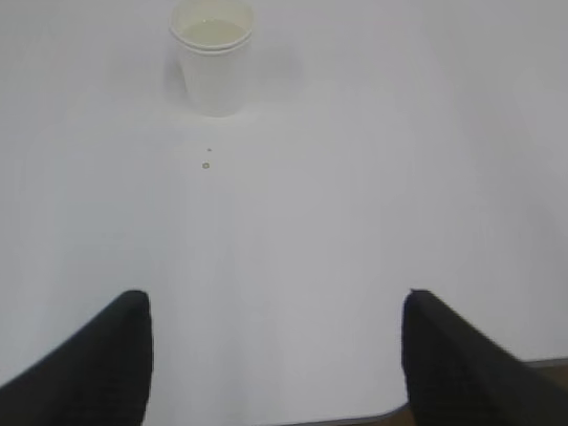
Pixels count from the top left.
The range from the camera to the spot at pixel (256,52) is 52.2cm.
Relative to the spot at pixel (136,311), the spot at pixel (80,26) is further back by 42.3cm.
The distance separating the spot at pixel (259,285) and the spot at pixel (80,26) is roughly 34.9cm.
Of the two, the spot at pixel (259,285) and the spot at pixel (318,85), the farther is the spot at pixel (318,85).
